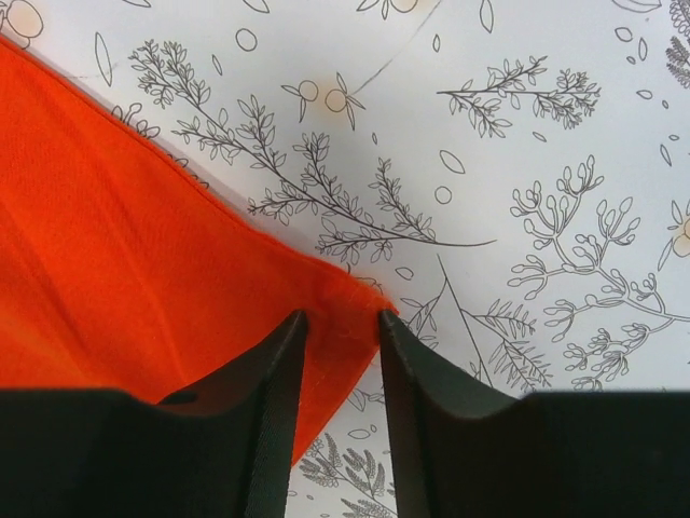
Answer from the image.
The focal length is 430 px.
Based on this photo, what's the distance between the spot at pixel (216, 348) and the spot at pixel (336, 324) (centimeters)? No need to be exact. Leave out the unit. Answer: 4
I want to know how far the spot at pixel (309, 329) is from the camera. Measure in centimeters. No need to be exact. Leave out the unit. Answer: 15
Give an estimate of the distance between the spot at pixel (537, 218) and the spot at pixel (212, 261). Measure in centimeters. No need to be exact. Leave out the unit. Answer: 12
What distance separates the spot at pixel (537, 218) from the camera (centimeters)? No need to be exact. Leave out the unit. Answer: 15
